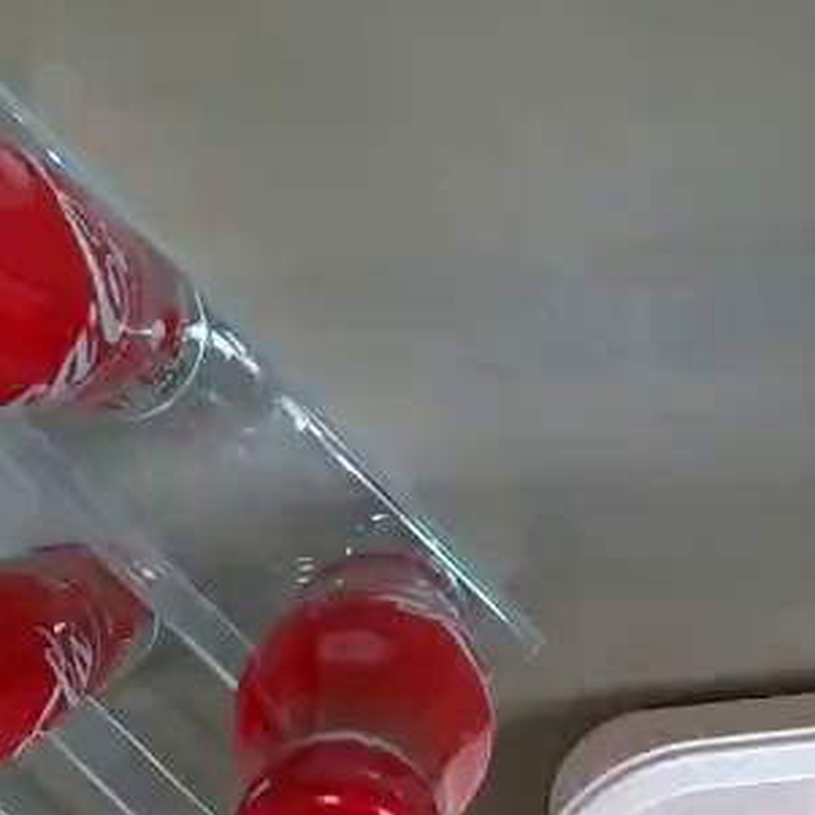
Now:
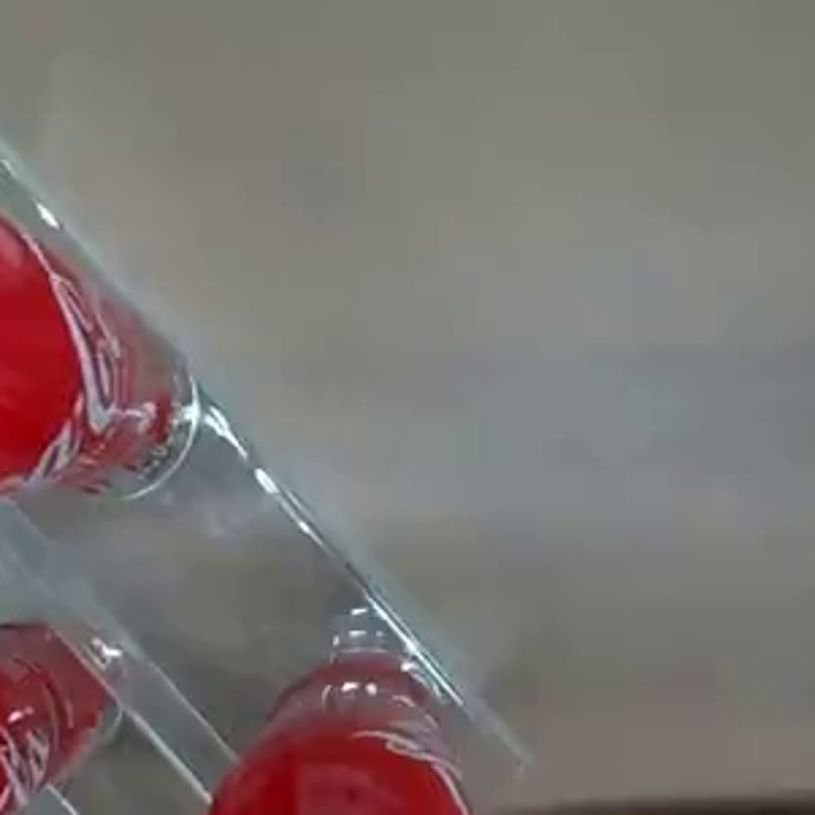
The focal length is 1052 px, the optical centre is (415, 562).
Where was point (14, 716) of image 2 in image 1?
[59, 625]
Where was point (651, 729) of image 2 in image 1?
[667, 614]
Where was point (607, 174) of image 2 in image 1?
[593, 69]
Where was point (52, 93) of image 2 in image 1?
[41, 30]
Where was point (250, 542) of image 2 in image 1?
[268, 460]
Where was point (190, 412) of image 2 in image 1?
[198, 331]
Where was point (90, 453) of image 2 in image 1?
[107, 364]
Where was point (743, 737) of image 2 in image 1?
[757, 617]
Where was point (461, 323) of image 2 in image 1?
[458, 230]
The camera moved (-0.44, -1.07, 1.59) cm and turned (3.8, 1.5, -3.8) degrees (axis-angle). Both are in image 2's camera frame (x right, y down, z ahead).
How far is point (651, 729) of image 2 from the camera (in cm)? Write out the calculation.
Same point in image 1: (667, 614)
Lens distortion: small
Corrected for the turn = (667, 614) rotated by (-3.8, -1.5, 3.8) degrees = (633, 699)
Parallax in y = 699 - 729 = -30 px
Pixels from centre = 699 - 562 = 137 px
Depth = (focal length * move down - pixels from centre * move ahead) / parallax = (1052 * (-1.07) - 137 * 1.59) / (-30) = (-1125.64 - 217.83) / (-30) = -1343.47 / (-30) = 44.8 cm
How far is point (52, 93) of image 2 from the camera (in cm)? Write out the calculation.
Same point in image 1: (41, 30)
Lens distortion: small
Corrected for the turn = (41, 30) rotated by (-3.8, -1.5, 3.8) degrees = (55, 87)
Parallax in y = 87 - 93 = -6 px, too small to triangulate
Estimated depth: about 43.0 cm
